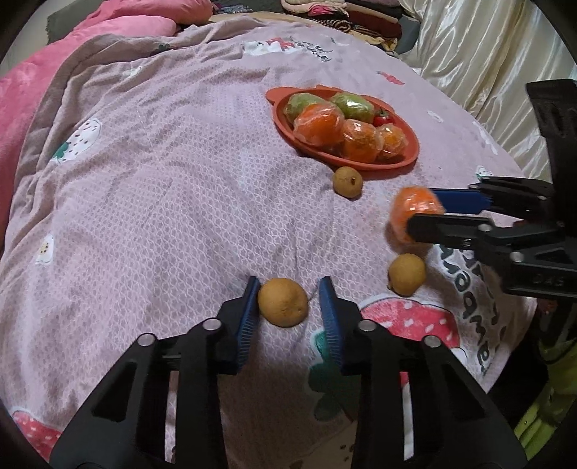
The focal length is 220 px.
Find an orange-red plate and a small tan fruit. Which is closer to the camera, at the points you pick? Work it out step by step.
Orange-red plate: pixel (281, 125), depth ≈ 17.2 cm
Small tan fruit: pixel (283, 302), depth ≈ 10.3 cm
Compare the depths: 10.3 < 17.2
Closer: small tan fruit
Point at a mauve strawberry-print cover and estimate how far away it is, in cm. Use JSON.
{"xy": [162, 188], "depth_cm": 13.5}
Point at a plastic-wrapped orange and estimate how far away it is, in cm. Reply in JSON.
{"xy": [415, 207], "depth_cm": 12.1}
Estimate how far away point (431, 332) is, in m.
0.118
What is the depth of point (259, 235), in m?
0.129
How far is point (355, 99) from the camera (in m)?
0.196
